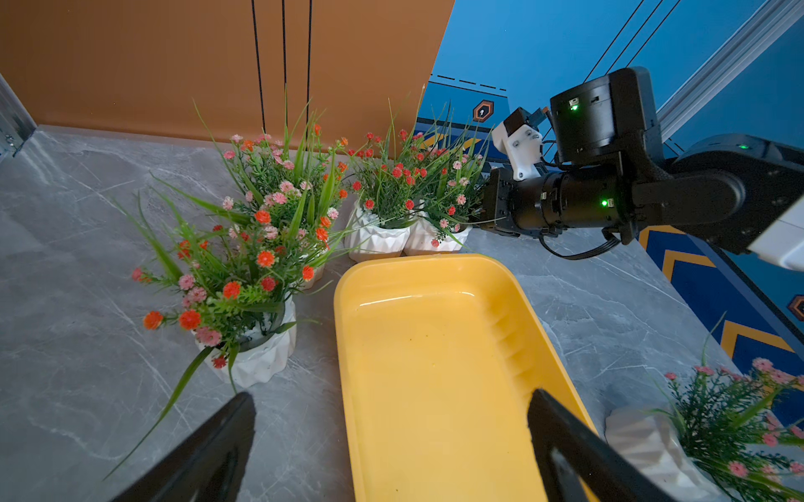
Relative to the hand, does the shallow yellow plastic storage box at [448, 356] fall on the left or right?
Right.
Distance the end effector must still advance to draw level with the shallow yellow plastic storage box at [448, 356] in inches?
8.0 inches.
